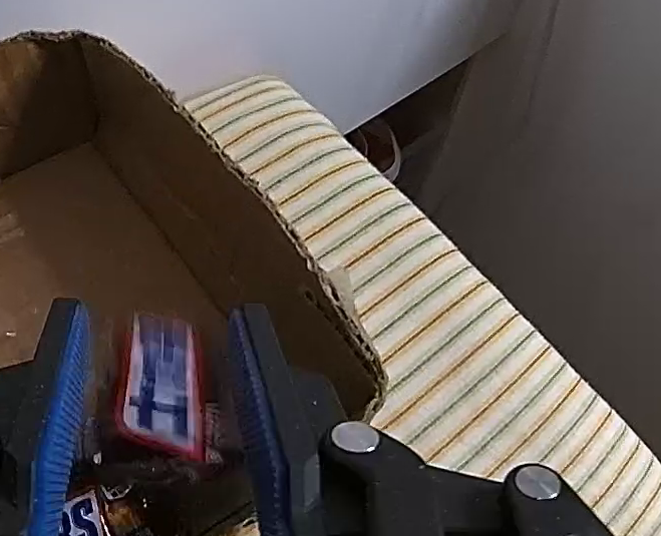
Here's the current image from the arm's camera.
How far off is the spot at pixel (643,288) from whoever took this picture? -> 19.5 in.
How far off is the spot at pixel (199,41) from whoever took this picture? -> 10.3 in.
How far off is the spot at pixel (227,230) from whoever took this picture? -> 7.2 in.
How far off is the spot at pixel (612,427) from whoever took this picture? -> 8.2 in.
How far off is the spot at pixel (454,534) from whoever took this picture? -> 3.0 in.
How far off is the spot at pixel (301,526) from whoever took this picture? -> 2.9 in.
